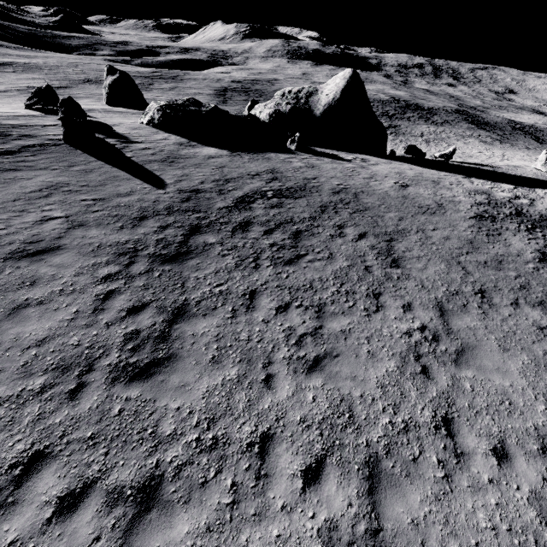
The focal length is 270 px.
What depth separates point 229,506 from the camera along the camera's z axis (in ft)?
15.3

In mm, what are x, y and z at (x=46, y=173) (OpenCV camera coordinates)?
(-10209, -4480, 12305)

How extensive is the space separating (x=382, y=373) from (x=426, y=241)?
7658 mm

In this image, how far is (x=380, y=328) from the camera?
8.06m

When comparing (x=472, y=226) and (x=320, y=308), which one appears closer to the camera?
(x=320, y=308)

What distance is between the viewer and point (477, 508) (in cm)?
500

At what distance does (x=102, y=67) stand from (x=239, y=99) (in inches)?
1347

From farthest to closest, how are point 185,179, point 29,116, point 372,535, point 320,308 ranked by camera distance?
point 29,116, point 185,179, point 320,308, point 372,535

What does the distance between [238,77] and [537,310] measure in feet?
278

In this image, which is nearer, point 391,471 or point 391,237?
point 391,471

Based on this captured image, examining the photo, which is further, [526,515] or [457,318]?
[457,318]

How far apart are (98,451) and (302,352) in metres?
4.69

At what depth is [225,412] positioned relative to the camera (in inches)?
229

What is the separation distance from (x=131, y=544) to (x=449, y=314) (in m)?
9.52

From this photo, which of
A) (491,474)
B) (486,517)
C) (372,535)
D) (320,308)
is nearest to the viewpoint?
(372,535)

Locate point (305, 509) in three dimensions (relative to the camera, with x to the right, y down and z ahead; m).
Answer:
(0.56, 4.09, 4.74)

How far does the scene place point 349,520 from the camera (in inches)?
184

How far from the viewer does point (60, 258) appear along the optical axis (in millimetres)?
8641

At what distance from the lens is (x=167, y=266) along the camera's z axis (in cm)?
900

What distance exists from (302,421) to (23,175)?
15.0 meters

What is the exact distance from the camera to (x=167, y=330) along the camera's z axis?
23.6ft

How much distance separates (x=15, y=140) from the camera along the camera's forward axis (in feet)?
47.4

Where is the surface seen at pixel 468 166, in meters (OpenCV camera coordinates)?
(18.64, -10.24, 26.11)
